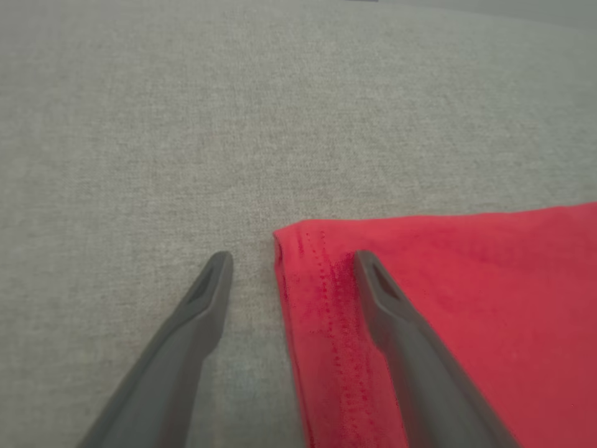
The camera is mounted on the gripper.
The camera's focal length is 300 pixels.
(1) Say which is nearer to the lens: the spot at (413, 96) or the stitched hem at (324, 299).
1) the spot at (413, 96)
2) the stitched hem at (324, 299)
Solution: 2)
(2) Say which is nearer to the lens: the spot at (148, 41) or the spot at (272, 284).
1) the spot at (272, 284)
2) the spot at (148, 41)
Solution: 1)
(3) Say which is nearer to the lens: the spot at (44, 381) or the spot at (72, 95).
1) the spot at (72, 95)
2) the spot at (44, 381)
Solution: 2)
(4) What is the depth value of the spot at (344, 187)?
1) 8.1 cm
2) 20.7 cm
3) 33.1 cm
4) 12.9 cm
Solution: 4)
(5) Measure the spot at (413, 96) to the stitched hem at (324, 299), straight line.
1) 59.4 cm
2) 27.4 cm
3) 128.6 cm
4) 12.7 cm
Solution: 4)
(6) Depth reading at the spot at (592, 234)?
1) 12.9 cm
2) 60.4 cm
3) 27.9 cm
4) 5.9 cm
Solution: 1)
(7) Can you estimate how far the spot at (272, 284) is from the spot at (148, 41)?
1) 10.4 cm
2) 15.2 cm
Solution: 2)
(8) What's the 3D distance the spot at (592, 234) to the spot at (344, 187)?
1) 11.3 cm
2) 19.0 cm
Solution: 1)
